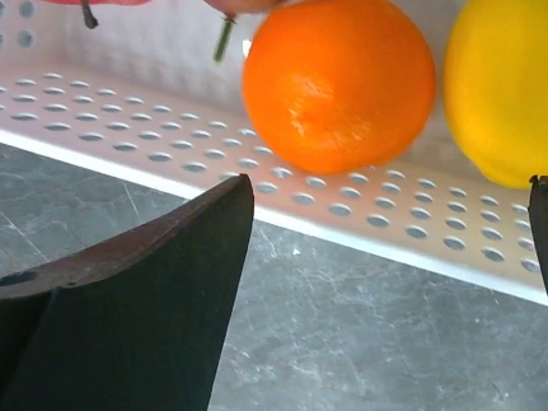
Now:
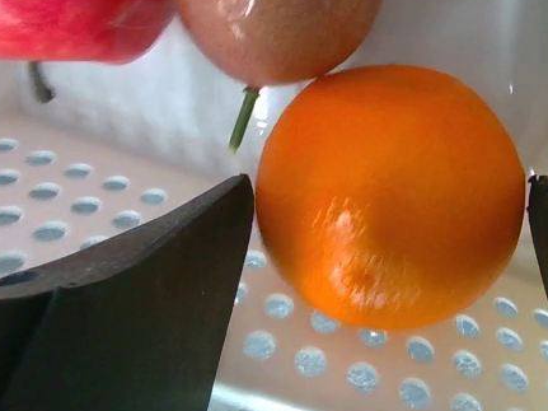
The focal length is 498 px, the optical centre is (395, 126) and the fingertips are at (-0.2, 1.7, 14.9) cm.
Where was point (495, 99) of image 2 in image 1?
[410, 14]
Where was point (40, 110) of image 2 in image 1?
[80, 55]
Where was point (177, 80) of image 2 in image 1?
[180, 24]
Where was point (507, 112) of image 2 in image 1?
[420, 19]
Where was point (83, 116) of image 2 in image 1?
[110, 58]
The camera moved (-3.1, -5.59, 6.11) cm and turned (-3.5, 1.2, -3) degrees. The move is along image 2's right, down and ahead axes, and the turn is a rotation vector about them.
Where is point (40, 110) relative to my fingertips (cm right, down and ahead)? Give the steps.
Same point in image 1: (80, 55)
Lens distortion: small
Corrected for the turn = (80, 55) rotated by (3.5, -1.2, 3) degrees = (66, 5)
Disparity in y = 5 − 110 = -105 px
Pixels from centre = 5 − 126 = -121 px
Depth = (focal length × move down − pixels from centre × move ahead) / disparity = (498 × (-5.59) − (-121) × 6.11) / (-105) = (-2783.82 − (-739.31)) / (-105) = -2044.51 / (-105) = 19.5 cm
Right of the camera ≈ -14.1 cm
Down from the camera ≈ -0.6 cm
Offset = (right, down, depth) − fingertips = (-14.1, -0.6, 19.5) − (-0.2, 1.7, 14.9) = (-13.9, -2.3, 4.6) cm
Would closing now pinch that exact spot? no
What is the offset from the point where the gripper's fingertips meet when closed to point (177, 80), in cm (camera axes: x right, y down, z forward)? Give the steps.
Same point in image 1: (180, 24)
Lens distortion: small
Corrected for the turn = (180, 24) rotated by (3.5, -1.2, 3) degrees = (171, -21)
Disparity in y = -21 − 80 = -101 px
Pixels from centre = -21 − 126 = -147 px
Depth = (focal length × move down − pixels from centre × move ahead) / disparity = (498 × (-5.59) − (-147) × 6.11) / (-101) = (-2783.82 − (-898.17)) / (-101) = -1885.65 / (-101) = 18.7 cm
Right of the camera = (x − centre x) × depth / focal length = (177 − 395) × 18.7 / 498 = -8.2 cm
Down from the camera = (y − centre y) × depth / focal length = (80 − 126) × 18.7 / 498 = -1.7 cm
Offset = (right, down, depth) − fingertips = (-8.2, -1.7, 18.7) − (-0.2, 1.7, 14.9) = (-8.0, -3.4, 3.8) cm
Would closing now pinch that exact spot? no
